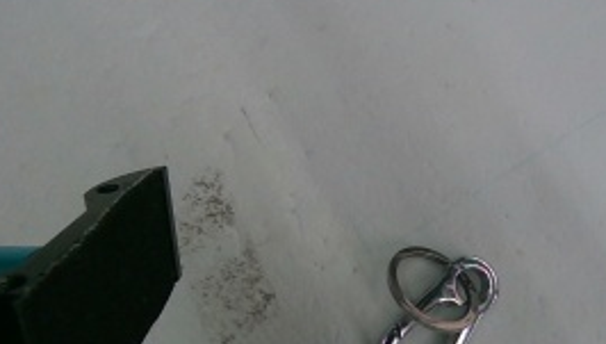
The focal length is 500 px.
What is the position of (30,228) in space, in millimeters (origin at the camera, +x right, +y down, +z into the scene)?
(-83, 17, 161)

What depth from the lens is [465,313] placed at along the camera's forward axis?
149 mm

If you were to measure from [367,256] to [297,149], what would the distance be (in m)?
0.04

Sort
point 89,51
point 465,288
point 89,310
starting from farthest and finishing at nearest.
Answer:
point 89,51 → point 465,288 → point 89,310

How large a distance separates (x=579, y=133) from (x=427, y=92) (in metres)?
0.06

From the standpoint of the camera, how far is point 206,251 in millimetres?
160

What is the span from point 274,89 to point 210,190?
0.04 m

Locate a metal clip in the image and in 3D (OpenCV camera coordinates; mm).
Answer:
[433,333], at (41, 51, 153)

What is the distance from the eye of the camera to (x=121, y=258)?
0.261 ft

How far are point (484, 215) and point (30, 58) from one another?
16.3cm

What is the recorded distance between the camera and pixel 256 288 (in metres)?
0.16

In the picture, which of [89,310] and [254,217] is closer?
[89,310]

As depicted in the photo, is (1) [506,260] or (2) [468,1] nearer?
(1) [506,260]

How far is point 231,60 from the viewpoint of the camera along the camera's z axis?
0.585ft

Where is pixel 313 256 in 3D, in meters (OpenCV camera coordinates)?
(0.004, 0.027, 0.160)

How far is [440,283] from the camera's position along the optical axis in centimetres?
15.4

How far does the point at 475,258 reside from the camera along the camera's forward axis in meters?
0.15

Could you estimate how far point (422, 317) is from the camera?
0.15 m
